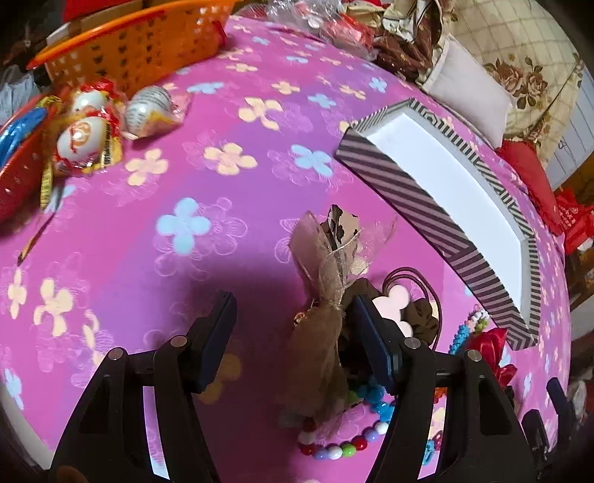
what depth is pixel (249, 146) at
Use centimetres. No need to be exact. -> about 19 centimetres
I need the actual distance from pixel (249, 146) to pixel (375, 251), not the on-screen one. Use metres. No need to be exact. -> about 0.14 metres
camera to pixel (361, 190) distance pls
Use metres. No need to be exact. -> about 0.19 metres
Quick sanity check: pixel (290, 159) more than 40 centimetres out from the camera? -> no
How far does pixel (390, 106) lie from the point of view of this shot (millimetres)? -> about 224 millimetres
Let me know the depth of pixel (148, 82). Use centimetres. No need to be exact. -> about 20 centimetres
